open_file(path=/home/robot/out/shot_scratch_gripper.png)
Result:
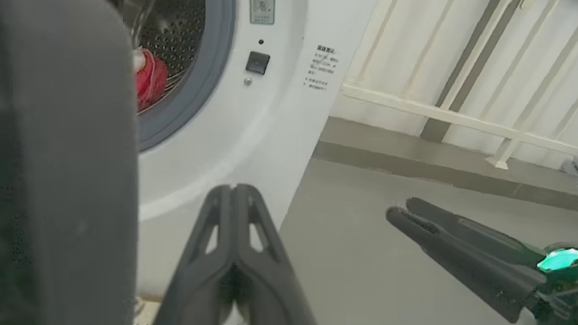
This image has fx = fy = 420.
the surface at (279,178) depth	1.6 ft
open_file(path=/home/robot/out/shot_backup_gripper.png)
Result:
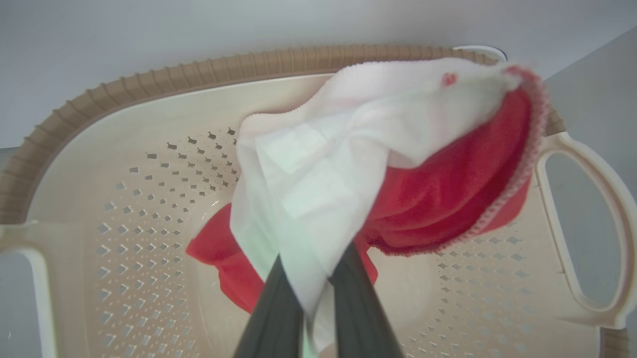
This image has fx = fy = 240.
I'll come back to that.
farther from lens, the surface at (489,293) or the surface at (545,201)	the surface at (489,293)
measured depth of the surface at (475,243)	0.6 ft
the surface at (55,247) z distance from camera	0.4 ft
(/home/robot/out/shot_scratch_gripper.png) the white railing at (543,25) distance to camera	4.7 ft
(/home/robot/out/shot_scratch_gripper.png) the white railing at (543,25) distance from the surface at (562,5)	0.3 ft
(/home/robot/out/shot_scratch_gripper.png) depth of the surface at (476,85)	5.2 ft
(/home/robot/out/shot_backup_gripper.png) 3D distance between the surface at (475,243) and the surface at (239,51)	0.7 ft
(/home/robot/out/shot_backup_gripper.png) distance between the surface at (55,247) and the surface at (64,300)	0.1 ft
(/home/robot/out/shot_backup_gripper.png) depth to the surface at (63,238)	0.4 ft
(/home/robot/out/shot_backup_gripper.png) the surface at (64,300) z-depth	0.4 ft
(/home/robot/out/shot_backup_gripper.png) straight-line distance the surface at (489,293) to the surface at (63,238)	0.9 ft
